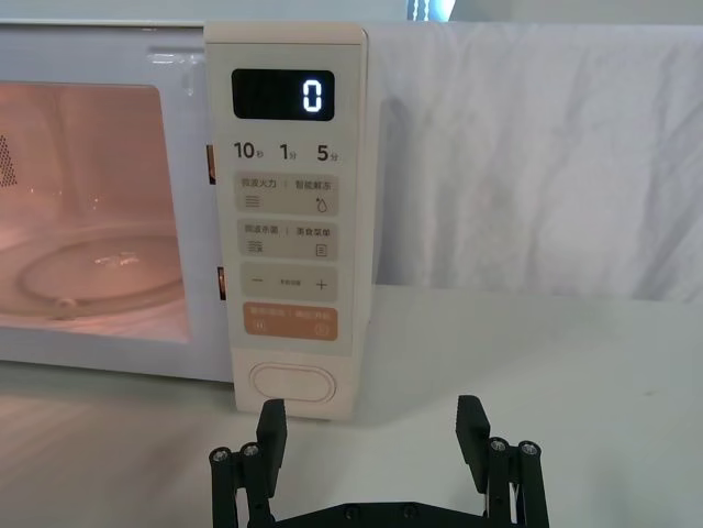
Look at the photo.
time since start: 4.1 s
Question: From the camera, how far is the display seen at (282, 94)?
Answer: The depth is 21.9 cm.

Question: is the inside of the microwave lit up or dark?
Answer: it's lit up with a warm, pinkish-orange glow.

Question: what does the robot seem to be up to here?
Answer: it looks like the gripper is in front of a microwave, maybe about to operate it, though the exact task isn't clear.

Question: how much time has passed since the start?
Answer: 4.1 seconds have passed since the start.

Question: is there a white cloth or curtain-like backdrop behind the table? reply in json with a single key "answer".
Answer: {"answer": "yes"}

